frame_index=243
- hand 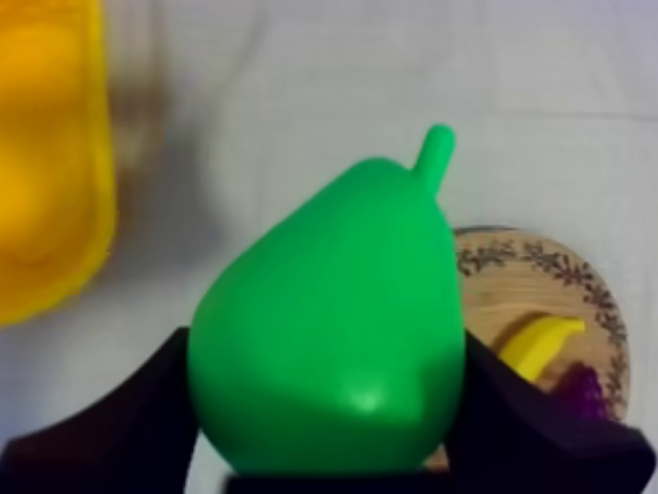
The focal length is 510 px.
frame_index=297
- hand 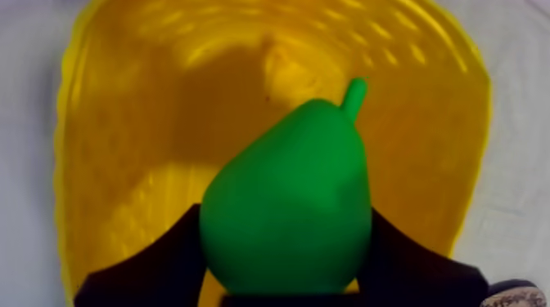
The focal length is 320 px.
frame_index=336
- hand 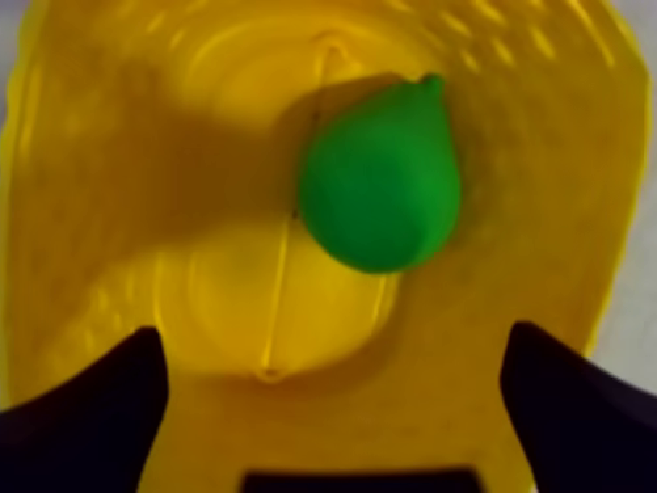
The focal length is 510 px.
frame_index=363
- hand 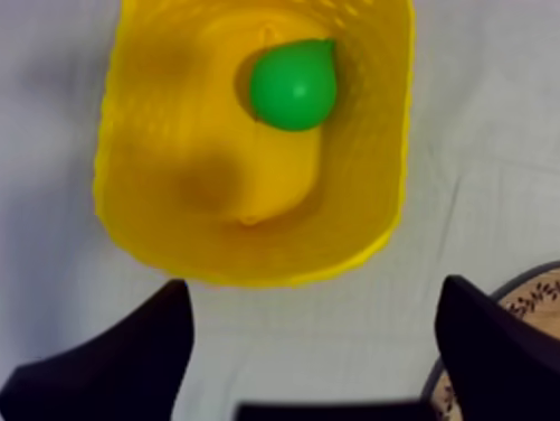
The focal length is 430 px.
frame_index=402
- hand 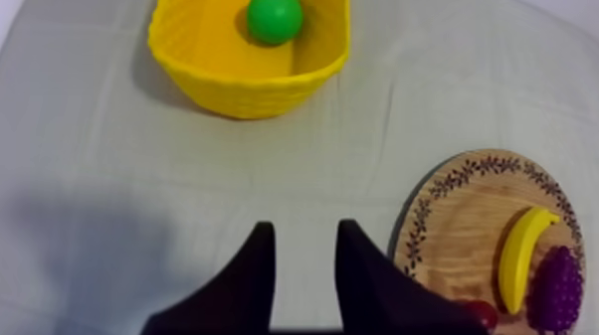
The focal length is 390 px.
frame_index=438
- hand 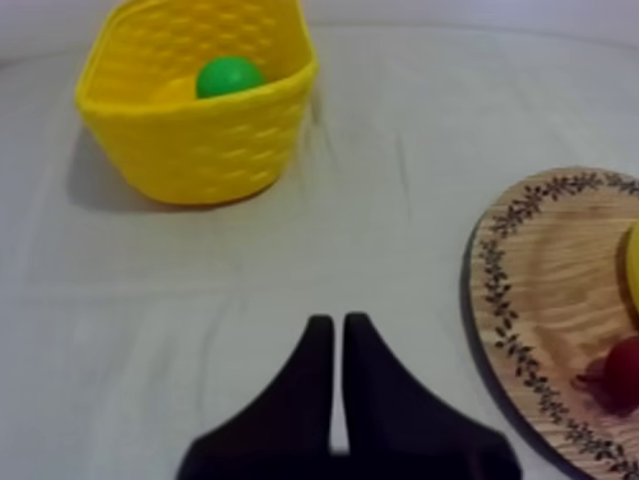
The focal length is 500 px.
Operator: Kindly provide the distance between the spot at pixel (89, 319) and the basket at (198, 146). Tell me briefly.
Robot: Looks like 6 inches.
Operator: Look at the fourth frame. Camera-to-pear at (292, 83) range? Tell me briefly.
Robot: I'd estimate 11 inches.
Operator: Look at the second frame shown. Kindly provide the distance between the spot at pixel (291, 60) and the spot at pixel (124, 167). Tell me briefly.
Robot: I'd say 5 inches.
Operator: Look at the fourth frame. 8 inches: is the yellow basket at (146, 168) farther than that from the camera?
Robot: Yes
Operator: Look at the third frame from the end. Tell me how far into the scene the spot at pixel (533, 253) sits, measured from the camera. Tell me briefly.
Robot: Its depth is about 15 inches.
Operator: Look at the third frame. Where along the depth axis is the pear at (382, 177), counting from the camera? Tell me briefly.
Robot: Around 7 inches.
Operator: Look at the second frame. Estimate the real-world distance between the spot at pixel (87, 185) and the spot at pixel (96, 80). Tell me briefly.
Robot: That's roughly 2 inches.
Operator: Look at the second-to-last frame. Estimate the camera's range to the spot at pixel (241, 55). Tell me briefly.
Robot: The depth is 18 inches.
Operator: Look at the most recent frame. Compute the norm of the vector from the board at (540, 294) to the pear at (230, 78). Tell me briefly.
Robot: Estimated: 13 inches.
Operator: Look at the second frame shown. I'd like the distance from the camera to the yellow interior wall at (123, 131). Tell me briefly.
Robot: Depth: 6 inches.
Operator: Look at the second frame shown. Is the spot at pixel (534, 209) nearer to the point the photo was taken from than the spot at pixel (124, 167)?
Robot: No
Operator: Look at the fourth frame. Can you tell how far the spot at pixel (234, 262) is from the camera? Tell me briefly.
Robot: The depth is 11 inches.
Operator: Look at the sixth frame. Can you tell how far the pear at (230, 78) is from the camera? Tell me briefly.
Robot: 17 inches.
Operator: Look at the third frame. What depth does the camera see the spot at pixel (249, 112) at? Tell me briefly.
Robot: I'd say 9 inches.
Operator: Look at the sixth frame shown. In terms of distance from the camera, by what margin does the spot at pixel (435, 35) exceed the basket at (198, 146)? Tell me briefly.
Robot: Just about 12 inches.
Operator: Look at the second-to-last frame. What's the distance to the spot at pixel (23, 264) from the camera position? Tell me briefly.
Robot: The camera is 14 inches from the spot at pixel (23, 264).
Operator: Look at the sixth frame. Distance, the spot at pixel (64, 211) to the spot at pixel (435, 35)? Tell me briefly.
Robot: Best guess: 21 inches.
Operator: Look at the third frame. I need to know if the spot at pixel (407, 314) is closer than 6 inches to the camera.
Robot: No
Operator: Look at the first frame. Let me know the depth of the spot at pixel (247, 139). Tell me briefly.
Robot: The spot at pixel (247, 139) sits about 15 inches away.
